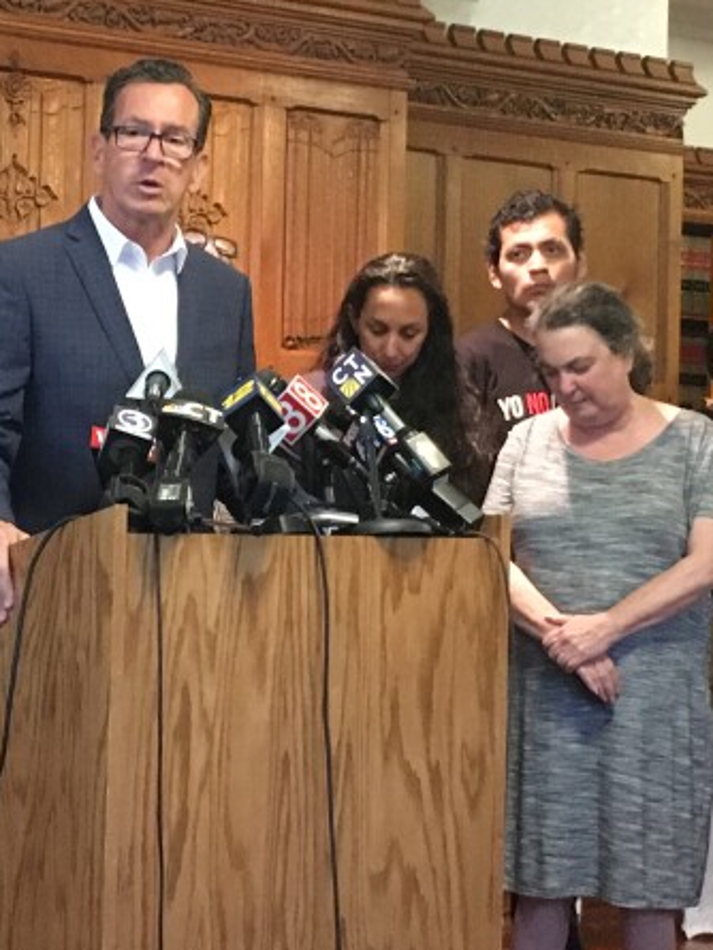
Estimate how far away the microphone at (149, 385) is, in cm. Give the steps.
Edges: (172, 361), (143, 410)
Actual span across the view: about 6.9 cm
Span in pixels = sqrt((172 - 143)^2 + (410 - 361)^2) = 57 px
Focal length: about 1970 px
Distance from the camera = focal length * actual span / span in pixels = 1970 * 6.9 / 57 = 238.5 cm
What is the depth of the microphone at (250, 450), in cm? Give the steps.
Edges: (254, 373), (260, 526)
Actual span across the view: about 18.2 cm
Span in pixels = sqrt((260 - 254)^2 + (526 - 373)^2) = 153 px
Distance from the camera = focal length * actual span / span in pixels = 1970 * 18.2 / 153 = 234.3 cm
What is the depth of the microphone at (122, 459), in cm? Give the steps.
Edges: (133, 399), (116, 504)
Actual span across the view: about 12.2 cm
Span in pixels = sqrt((133 - 116)^2 + (504 - 399)^2) = 106 px
Distance from the camera = focal length * actual span / span in pixels = 1970 * 12.2 / 106 = 226.7 cm
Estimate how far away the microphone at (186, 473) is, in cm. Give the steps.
Edges: (184, 397), (167, 534)
Actual span across the view: about 15.6 cm
Span in pixels = sqrt((184 - 167)^2 + (534 - 397)^2) = 138 px
Distance from the camera = focal length * actual span / span in pixels = 1970 * 15.6 / 138 = 222.7 cm
